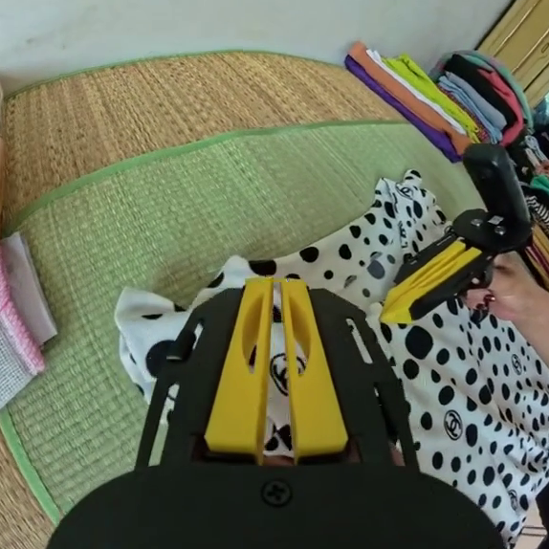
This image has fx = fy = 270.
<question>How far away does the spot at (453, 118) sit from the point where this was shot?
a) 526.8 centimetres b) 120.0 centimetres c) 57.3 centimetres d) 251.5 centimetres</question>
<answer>c) 57.3 centimetres</answer>
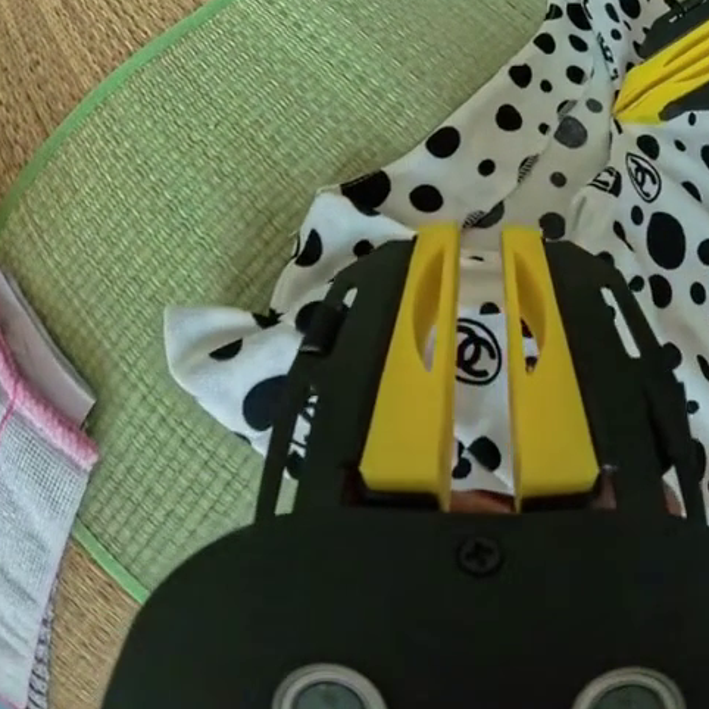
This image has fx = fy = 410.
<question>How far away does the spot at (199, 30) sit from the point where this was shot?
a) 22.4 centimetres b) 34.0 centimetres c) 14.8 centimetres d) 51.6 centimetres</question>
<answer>a) 22.4 centimetres</answer>
